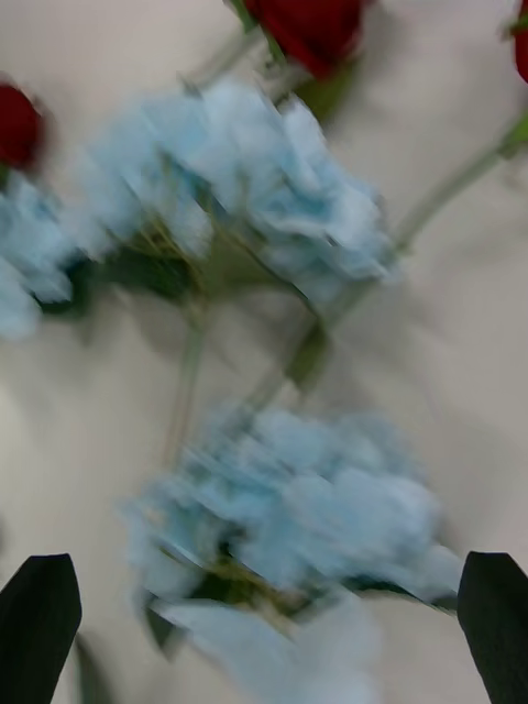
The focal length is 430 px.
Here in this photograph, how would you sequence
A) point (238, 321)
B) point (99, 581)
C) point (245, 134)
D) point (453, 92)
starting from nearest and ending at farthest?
point (245, 134)
point (453, 92)
point (238, 321)
point (99, 581)

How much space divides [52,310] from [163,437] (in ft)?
0.404

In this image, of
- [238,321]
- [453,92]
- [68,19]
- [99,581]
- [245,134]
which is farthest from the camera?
[68,19]

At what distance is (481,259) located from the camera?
0.207 m

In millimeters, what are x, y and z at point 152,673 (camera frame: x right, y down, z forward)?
(-74, 225, 300)

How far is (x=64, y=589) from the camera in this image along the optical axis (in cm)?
9.4

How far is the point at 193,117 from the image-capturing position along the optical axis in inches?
7.41

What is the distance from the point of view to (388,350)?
227mm

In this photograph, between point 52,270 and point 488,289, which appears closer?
point 488,289

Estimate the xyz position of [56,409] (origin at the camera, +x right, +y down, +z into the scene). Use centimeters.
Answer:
(-17.3, 4.8, 36.9)

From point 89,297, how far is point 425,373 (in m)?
0.250

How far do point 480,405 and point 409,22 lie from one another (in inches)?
8.13

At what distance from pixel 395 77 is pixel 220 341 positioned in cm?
18.1

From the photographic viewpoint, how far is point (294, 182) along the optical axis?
187 millimetres

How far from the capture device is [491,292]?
0.669 feet

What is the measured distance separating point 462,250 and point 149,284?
0.574ft

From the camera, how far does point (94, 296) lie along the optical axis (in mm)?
349

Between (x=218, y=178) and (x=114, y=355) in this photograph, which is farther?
(x=114, y=355)

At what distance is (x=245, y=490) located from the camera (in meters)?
0.215

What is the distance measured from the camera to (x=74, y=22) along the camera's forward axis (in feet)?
1.264

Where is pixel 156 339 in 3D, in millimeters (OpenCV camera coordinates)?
(-73, -10, 313)

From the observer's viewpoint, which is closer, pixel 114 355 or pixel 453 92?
pixel 453 92

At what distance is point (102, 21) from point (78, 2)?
0.152 ft
